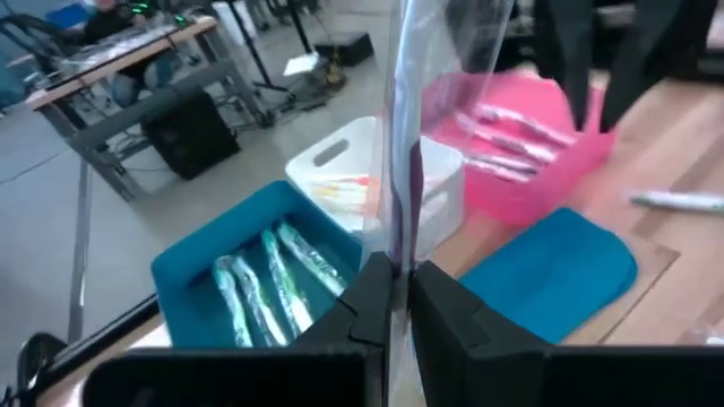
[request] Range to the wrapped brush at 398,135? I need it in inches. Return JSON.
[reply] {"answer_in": 3.7}
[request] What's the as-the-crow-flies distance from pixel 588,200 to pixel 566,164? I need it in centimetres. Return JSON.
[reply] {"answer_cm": 5.2}
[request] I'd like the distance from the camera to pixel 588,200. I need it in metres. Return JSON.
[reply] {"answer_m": 0.383}
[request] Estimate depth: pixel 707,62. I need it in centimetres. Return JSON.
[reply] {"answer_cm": 46.7}
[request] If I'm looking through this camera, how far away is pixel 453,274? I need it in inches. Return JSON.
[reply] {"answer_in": 14.4}
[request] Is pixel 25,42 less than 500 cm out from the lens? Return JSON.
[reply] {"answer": true}
